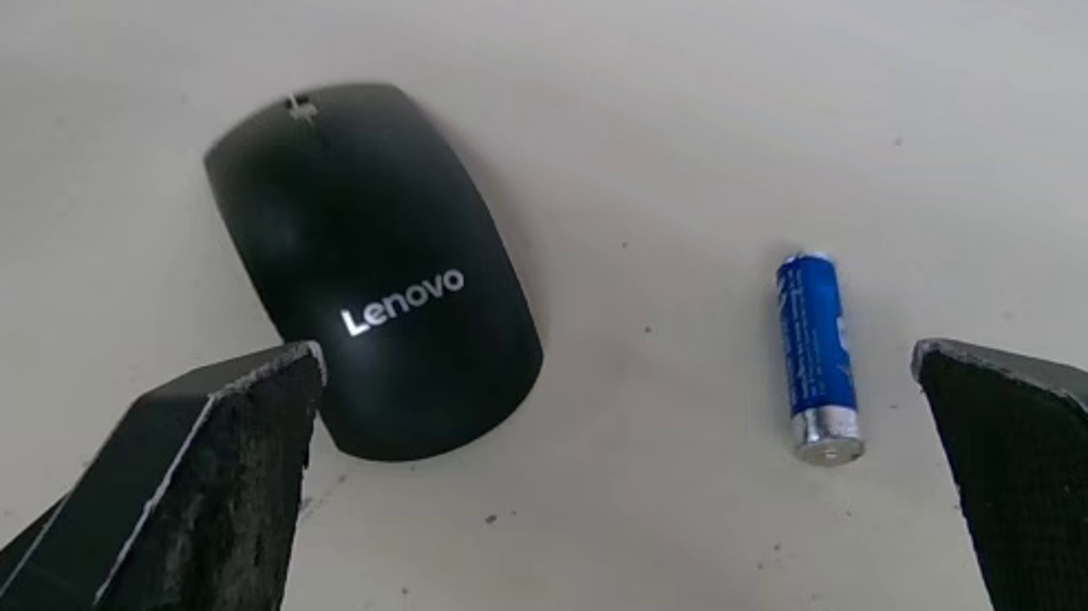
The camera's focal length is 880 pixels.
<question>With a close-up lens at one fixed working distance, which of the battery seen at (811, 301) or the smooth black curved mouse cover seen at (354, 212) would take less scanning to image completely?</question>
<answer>The battery.</answer>
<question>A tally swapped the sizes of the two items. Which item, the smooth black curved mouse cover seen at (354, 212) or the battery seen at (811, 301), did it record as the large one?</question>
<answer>The battery.</answer>
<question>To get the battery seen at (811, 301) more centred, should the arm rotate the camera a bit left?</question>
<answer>No.</answer>
